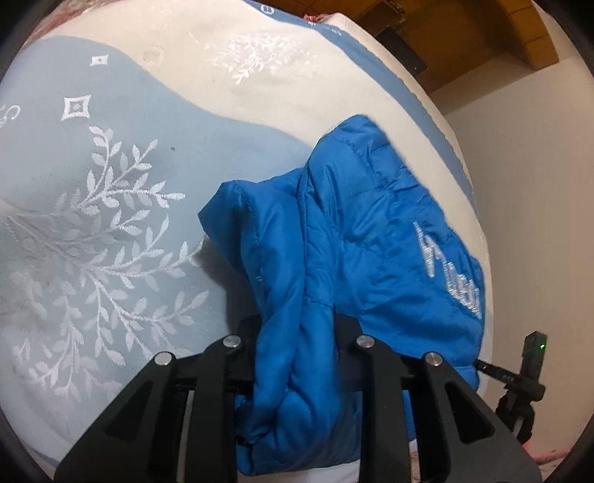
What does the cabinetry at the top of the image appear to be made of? The cabinetry appears to be made of brown wood or a wood-like material.
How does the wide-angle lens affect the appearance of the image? The lens produces a strong fisheye distortion, with straight edges appearing curved and the corners darkened.
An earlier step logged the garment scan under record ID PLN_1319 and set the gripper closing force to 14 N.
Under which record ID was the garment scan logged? The garment scan was logged under record ID PLN_1319.
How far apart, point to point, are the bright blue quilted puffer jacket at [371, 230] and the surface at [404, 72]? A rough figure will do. 107 cm.
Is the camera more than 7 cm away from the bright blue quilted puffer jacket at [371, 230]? Yes.
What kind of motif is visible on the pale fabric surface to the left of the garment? The fabric bears a white motif of branching, leafy sprigs.
